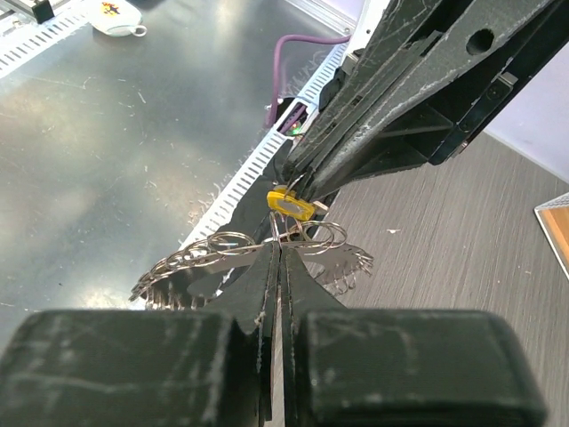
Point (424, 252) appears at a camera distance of 21 inches.
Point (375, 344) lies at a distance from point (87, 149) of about 20 inches.
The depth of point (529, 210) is 24 inches.
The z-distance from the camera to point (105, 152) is 18 inches.
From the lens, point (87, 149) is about 18 inches away.
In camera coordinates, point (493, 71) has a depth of 5 inches.
